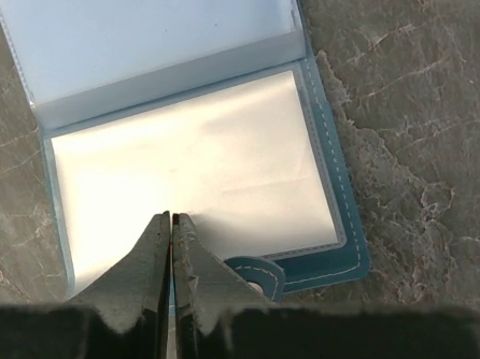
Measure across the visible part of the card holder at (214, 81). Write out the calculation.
Actual size ≈ 9.9 cm
Endpoints: (39, 129), (312, 55)
Size in pixels = sqrt((312 - 39)^2 + (129 - 55)^2) = 283 px
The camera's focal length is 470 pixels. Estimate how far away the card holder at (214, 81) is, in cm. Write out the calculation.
Depth = focal length * actual size / size in pixels = 470 * 9.9 / 283 = 16.4 cm
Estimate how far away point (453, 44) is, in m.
0.153
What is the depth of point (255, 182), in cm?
14.4
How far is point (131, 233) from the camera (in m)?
0.155
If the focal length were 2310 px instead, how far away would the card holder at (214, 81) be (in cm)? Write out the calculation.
Depth = focal length * actual size / size in pixels = 2310 * 9.9 / 283 = 80.8 cm
